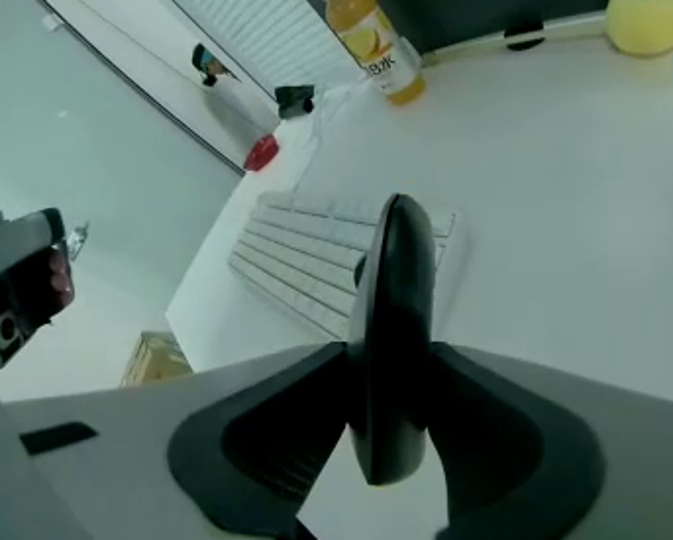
The spot at pixel column 389, row 61 is how far from the camera? Roughly is fine.
Answer: 31 cm
From the camera's point of view, is the spot at pixel column 546, row 110 more than 9 cm away?
Answer: Yep
Which is further off, the spot at pixel column 571, row 46 or the spot at pixel column 118, row 242?
Answer: The spot at pixel column 118, row 242
From the camera, how far is the spot at pixel column 536, row 57? Roughly is fine.
Answer: 23 cm
What's the distance from my viewpoint to the spot at pixel column 128, row 120? Roughly is fine.
Answer: 119 cm
Range to the spot at pixel column 124, row 177? Roughly is fine.
Answer: 126 cm
What's the spatial distance between the spot at pixel column 124, row 177 and the spot at pixel column 546, row 110? Roughly is fine.
Answer: 162 cm
Between the spot at pixel column 128, row 120 and the spot at pixel column 536, row 57, how far is it? Roughly is fine.
Answer: 163 cm
